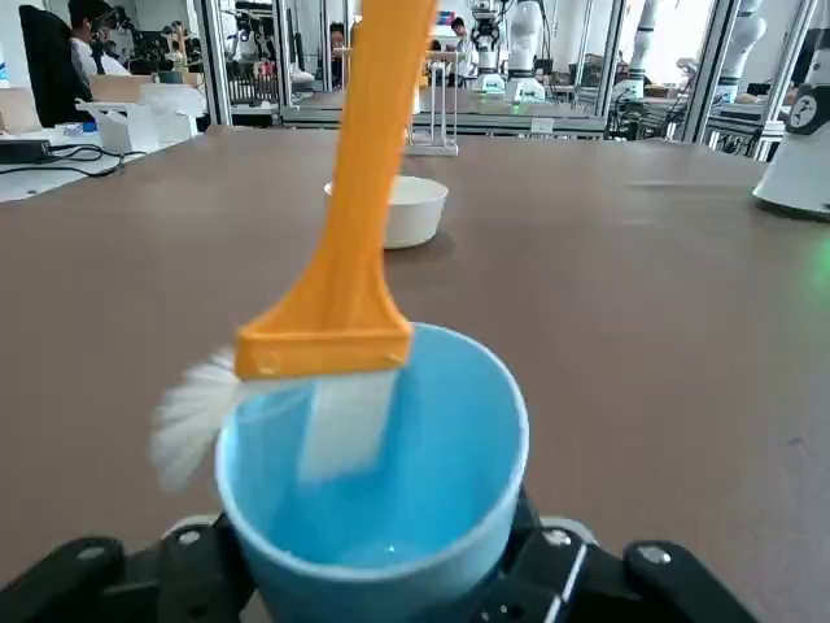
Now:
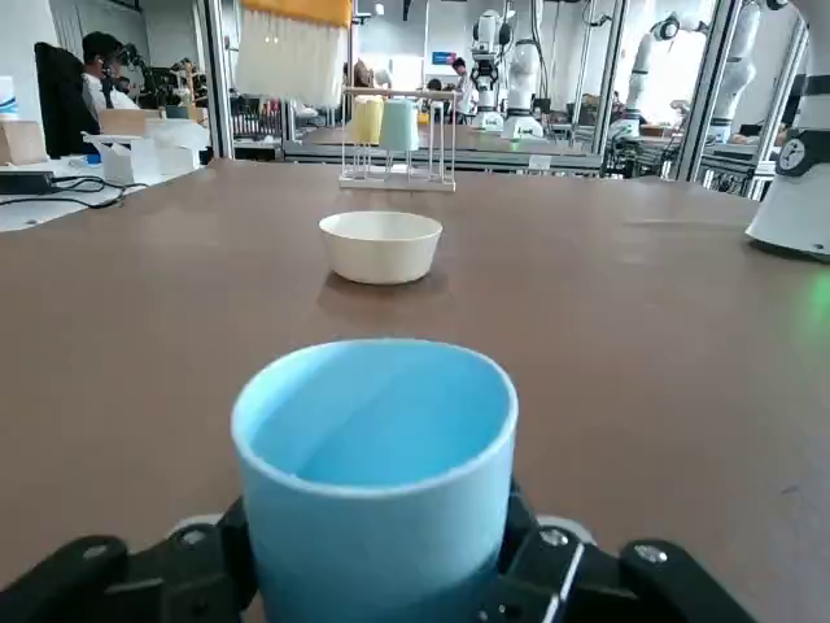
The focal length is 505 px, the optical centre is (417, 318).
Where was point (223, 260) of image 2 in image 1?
[227, 227]
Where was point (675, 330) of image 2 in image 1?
[681, 291]
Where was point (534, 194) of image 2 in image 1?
[538, 156]
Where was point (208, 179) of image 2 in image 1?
[206, 147]
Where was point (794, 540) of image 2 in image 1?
[797, 489]
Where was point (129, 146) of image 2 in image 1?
[125, 113]
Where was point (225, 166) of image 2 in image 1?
[223, 133]
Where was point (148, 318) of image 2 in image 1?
[156, 285]
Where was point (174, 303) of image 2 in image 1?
[180, 270]
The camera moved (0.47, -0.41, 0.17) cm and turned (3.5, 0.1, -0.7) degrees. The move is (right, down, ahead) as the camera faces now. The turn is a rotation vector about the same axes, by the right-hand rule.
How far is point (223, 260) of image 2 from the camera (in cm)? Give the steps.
Match in image 1: (227, 227)
Lens distortion: small
Without the rotation = (227, 227) rotated by (-3.5, -0.1, 0.7) degrees = (229, 256)
Disparity in x = 229 - 223 = 6 px, too small to triangulate
Depth by eye ~ 51.9 cm
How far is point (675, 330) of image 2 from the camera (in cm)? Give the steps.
Match in image 1: (681, 291)
Lens distortion: small
Without the rotation = (681, 291) rotated by (-3.5, -0.1, 0.7) degrees = (680, 325)
Disparity in x = 680 - 675 = 5 px, too small to triangulate
Depth by eye ~ 39.8 cm
